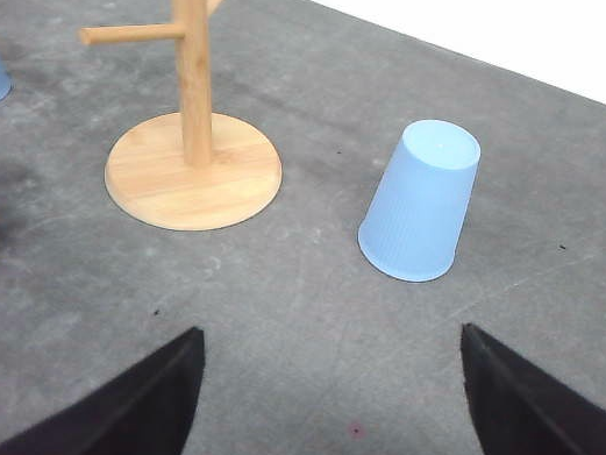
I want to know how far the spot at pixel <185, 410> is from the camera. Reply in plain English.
11.2 centimetres, roughly.
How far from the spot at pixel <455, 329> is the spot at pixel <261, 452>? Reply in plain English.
Close to 16.6 centimetres.
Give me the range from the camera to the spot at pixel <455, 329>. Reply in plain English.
About 39.0 centimetres from the camera.
